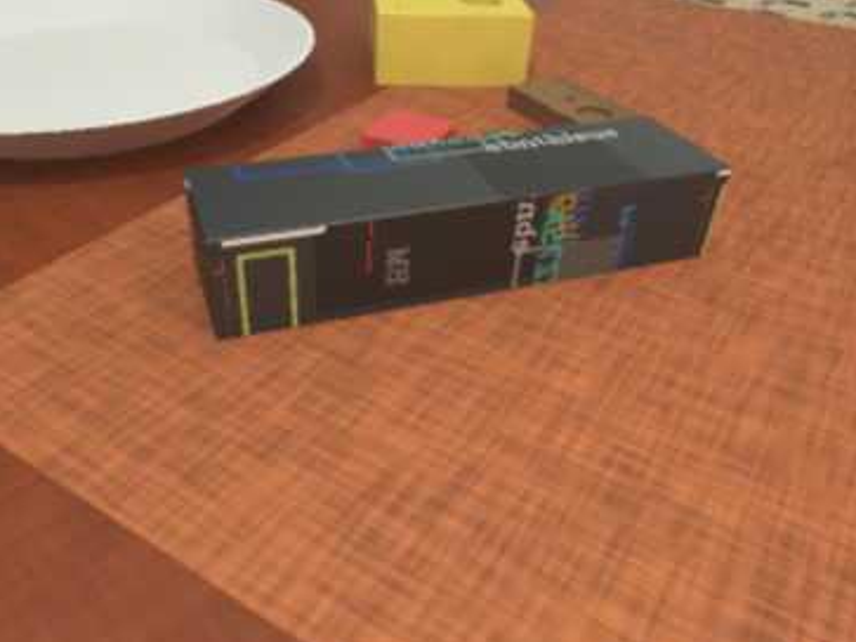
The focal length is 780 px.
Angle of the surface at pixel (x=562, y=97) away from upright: 89 deg
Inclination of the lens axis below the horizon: 36 deg
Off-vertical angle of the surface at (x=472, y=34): 0 deg
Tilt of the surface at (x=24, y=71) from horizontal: 0 deg
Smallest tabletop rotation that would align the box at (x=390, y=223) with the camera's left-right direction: 21 deg
